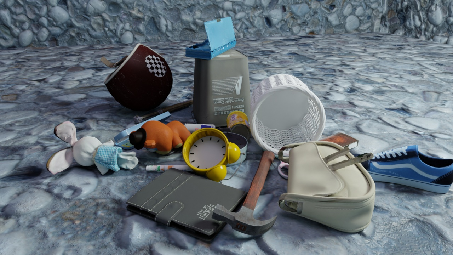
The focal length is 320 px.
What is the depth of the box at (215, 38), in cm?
104.2
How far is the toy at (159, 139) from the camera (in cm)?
87.2
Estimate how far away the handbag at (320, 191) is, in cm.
68.1
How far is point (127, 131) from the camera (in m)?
0.967
